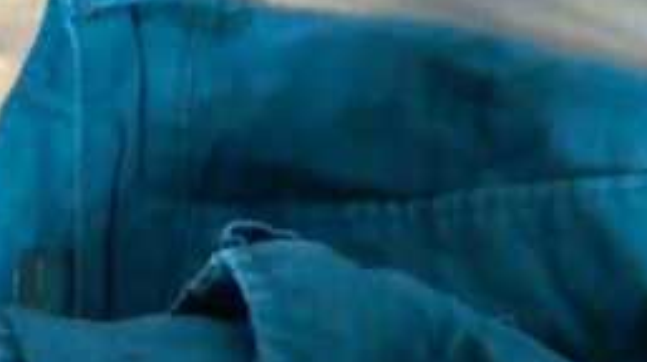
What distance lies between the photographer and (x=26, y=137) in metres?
0.225

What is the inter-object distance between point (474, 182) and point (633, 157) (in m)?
0.046

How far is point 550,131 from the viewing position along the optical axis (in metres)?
0.246

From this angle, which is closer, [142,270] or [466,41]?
[142,270]

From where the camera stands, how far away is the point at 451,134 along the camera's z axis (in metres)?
0.244

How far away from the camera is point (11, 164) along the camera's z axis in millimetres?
223

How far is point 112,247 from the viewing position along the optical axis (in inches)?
8.70

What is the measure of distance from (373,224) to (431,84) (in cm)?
4.4

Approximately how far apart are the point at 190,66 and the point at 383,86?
5.6 cm

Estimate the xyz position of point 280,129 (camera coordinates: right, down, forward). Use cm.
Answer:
(-1.3, -1.4, 23.6)

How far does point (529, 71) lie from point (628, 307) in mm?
72

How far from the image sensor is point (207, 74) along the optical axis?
23.6 cm

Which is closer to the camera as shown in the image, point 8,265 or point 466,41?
point 8,265

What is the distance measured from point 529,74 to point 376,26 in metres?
0.046

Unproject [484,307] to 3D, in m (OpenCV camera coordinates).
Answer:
(0.044, 0.036, 0.233)

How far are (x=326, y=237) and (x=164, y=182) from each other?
4.8cm

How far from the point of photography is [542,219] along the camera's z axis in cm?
24.1

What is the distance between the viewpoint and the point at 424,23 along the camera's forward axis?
0.250 m

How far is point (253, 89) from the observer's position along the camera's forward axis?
0.236 metres

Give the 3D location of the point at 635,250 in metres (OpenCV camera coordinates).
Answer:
(0.086, 0.020, 0.240)
